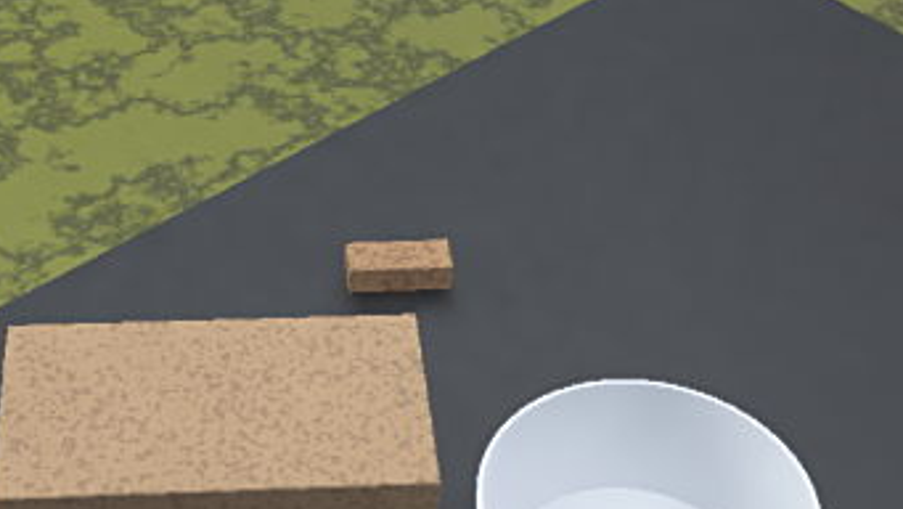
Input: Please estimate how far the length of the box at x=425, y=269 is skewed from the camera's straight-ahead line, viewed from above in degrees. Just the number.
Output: 79
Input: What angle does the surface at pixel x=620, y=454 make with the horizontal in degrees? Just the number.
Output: 74
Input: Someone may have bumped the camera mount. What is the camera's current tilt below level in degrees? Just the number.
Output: 40
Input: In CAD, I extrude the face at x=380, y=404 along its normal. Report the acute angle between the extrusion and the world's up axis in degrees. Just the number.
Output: 0
